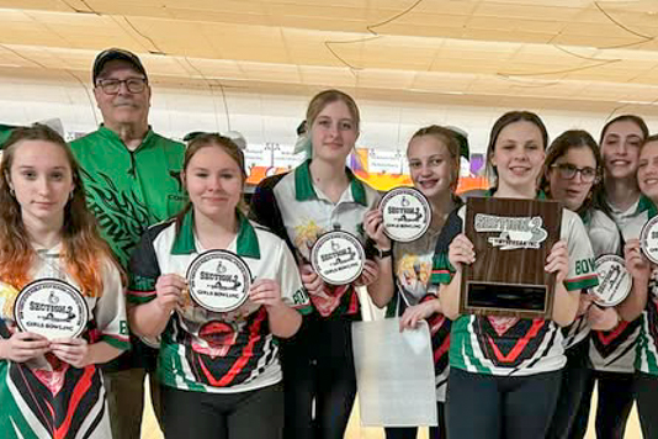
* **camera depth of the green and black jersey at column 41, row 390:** 169 centimeters
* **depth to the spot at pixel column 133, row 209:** 206 centimeters
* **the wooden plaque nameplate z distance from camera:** 186 centimeters
